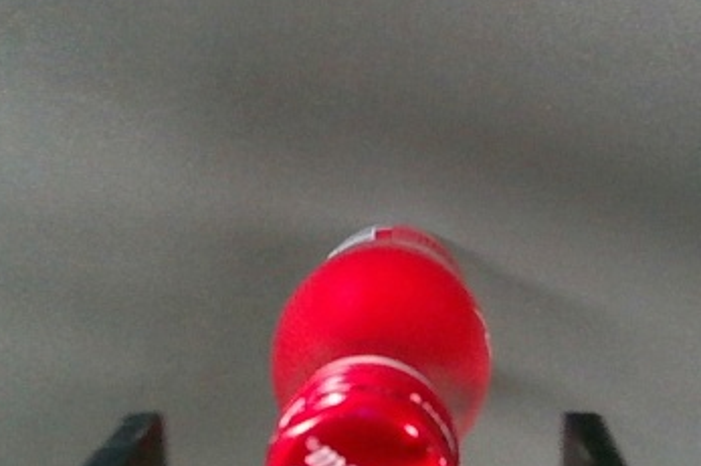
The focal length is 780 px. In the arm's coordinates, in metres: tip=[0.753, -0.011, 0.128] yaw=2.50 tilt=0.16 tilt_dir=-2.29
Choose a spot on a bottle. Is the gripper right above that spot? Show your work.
Bottle: at (382, 360)
Where the gripper would land: (354, 435)
Offset right in the image ≈ 0.007 m
Offset up in the image ≈ 0.023 m
Image right, in the arm's axes = (cos(yaw), sin(yaw)) = (cos(2.50), sin(2.50)) = (-0.801, 0.598)
Image up, in the arm's axes = (-sin(yaw), cos(yaw)) = (-0.598, -0.801)
Move = offset right × image right + offset up × image up = 0.007 × (-0.801, 0.598) + 0.023 × (-0.598, -0.801) = (-0.019, -0.014) m
Target = tip + move = (0.753, -0.011) + (-0.019, -0.014) = (0.734, -0.025) m
Length of the move = √((-0.019)² + (-0.014)²) = 0.024 m
Lined up (within 0.02 m)? 0.024 ≥ 0.02, so no
